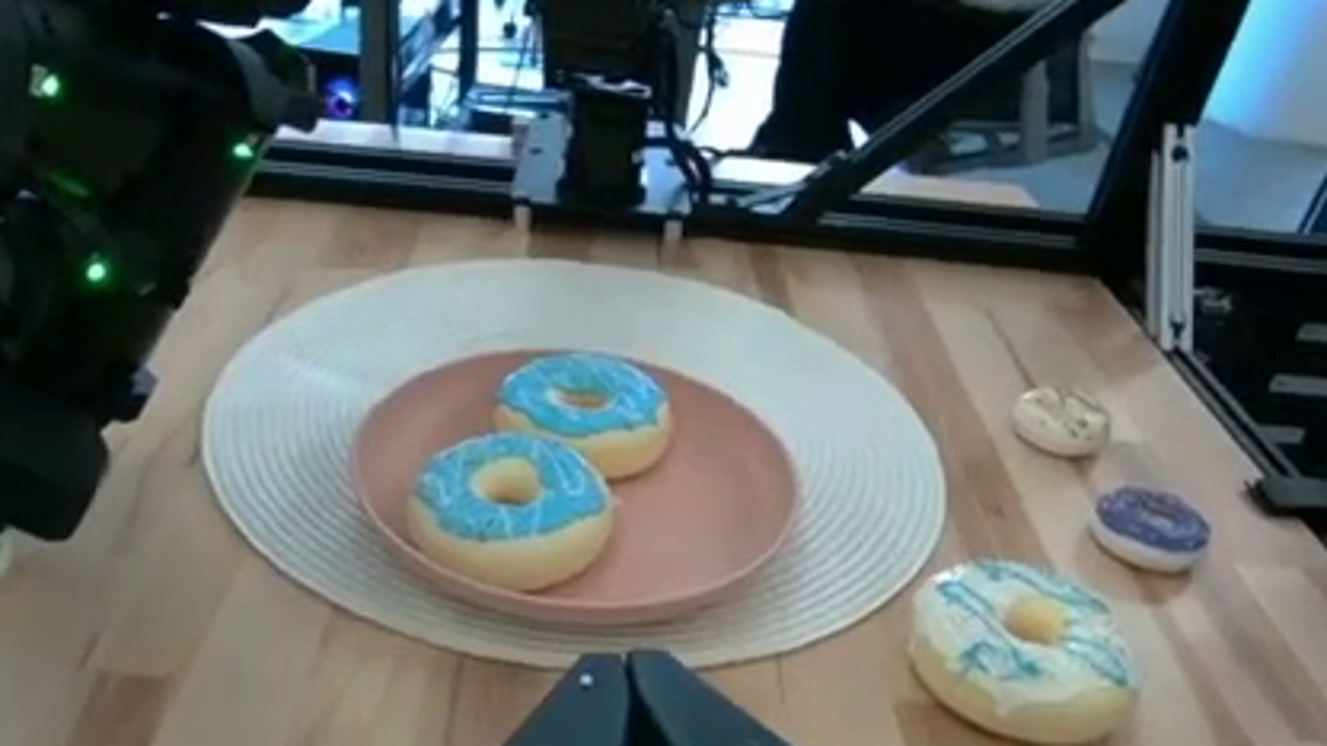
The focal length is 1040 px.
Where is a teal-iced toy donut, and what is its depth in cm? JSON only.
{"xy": [582, 400], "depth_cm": 48.7}
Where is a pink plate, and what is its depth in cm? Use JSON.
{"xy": [703, 514], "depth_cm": 46.0}
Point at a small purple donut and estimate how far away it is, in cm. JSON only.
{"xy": [1143, 514], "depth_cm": 47.3}
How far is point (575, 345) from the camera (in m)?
0.596
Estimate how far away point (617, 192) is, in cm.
73.9
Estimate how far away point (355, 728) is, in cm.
36.1
